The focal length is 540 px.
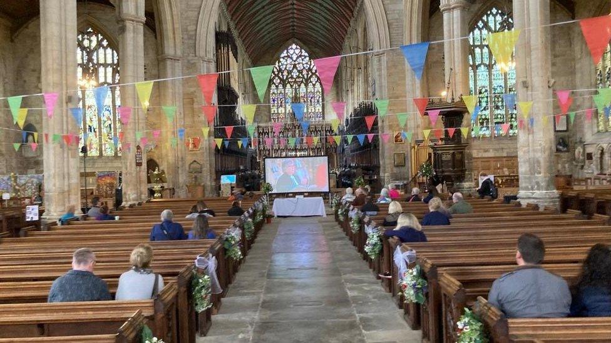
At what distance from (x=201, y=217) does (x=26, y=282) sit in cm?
310

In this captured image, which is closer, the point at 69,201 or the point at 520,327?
the point at 520,327

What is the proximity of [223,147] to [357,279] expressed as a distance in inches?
738

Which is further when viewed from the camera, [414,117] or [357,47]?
[357,47]

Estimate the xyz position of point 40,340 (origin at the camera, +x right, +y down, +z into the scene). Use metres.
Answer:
(-1.45, 0.93, 2.95)

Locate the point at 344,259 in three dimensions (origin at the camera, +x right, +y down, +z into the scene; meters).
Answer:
(0.74, 1.69, 10.34)

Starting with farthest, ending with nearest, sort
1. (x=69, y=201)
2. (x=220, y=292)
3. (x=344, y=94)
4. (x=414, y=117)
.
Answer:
(x=344, y=94), (x=414, y=117), (x=69, y=201), (x=220, y=292)

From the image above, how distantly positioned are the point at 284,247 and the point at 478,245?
6.25 metres

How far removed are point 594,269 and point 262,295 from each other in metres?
4.90

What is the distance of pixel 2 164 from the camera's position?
80.3 ft

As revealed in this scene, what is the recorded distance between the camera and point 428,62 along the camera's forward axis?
25578 mm

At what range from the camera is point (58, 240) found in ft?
26.9

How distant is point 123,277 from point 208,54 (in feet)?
69.2

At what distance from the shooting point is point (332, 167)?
146ft

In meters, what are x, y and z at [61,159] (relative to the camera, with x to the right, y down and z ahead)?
(-5.61, -0.27, 12.38)

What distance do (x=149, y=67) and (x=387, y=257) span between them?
2348 centimetres

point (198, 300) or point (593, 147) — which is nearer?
point (198, 300)

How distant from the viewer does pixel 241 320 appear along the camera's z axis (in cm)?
632

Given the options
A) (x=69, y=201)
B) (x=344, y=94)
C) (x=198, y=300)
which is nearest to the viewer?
(x=198, y=300)

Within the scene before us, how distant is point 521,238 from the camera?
360 cm

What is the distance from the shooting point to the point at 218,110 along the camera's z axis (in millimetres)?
25625

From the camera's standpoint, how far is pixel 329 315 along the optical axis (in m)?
6.36

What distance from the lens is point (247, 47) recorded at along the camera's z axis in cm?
4431
